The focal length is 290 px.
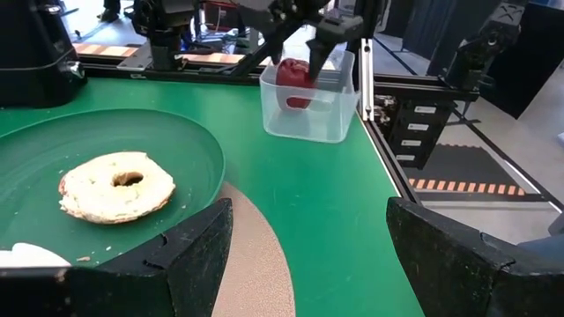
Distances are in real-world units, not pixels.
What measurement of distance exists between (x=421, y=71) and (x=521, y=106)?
1018 millimetres

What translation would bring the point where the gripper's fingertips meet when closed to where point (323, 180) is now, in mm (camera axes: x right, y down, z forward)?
(39, 4, 250)

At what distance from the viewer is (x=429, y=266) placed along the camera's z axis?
0.081 metres

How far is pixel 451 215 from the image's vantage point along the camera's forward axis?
5.257 ft

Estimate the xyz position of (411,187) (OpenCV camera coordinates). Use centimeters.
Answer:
(16.2, 3.4, 36.5)

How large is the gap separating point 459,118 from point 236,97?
2.763 metres

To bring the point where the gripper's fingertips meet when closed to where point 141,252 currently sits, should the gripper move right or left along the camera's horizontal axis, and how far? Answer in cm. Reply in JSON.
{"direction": "left", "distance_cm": 4.3}

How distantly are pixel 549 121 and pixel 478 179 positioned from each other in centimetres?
150.2

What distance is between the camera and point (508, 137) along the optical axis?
243.0cm

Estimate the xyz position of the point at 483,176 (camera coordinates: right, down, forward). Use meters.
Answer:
(1.352, 0.103, 1.927)

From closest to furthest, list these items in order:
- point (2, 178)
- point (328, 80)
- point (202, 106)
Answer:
1. point (2, 178)
2. point (202, 106)
3. point (328, 80)

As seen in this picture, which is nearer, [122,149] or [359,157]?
[122,149]

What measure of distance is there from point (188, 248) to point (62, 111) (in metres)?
0.498

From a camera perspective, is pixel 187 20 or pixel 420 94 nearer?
pixel 187 20

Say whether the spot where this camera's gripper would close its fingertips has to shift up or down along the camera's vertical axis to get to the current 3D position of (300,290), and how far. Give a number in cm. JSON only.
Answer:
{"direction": "down", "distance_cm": 9.1}

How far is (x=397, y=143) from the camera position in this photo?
661mm

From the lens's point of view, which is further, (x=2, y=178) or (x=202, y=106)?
(x=202, y=106)

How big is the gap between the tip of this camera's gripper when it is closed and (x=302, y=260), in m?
0.173

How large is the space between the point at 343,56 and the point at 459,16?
311.9cm

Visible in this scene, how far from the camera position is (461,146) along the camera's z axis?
2.222 m

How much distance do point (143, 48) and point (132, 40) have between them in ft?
10.535

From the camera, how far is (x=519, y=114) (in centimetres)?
279.8

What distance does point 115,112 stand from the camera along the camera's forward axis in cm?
37.2

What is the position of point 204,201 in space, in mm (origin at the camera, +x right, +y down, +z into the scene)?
(-82, 40, 289)

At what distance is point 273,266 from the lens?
257 millimetres

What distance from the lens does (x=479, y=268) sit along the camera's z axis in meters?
0.063

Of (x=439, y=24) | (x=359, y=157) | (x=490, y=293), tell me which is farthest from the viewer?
(x=439, y=24)
